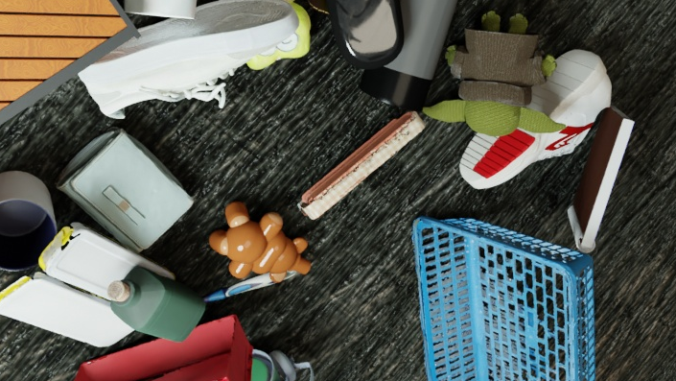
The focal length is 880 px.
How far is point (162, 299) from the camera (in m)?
0.953
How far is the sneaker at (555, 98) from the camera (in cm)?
117.5
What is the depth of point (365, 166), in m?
1.066
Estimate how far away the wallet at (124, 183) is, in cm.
99.9
